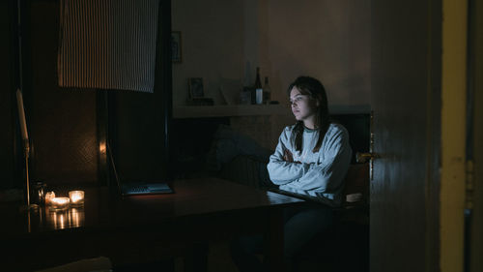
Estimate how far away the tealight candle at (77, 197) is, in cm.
176.8
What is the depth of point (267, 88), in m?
5.008
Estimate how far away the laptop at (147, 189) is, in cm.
207.0
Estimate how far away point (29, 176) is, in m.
1.740
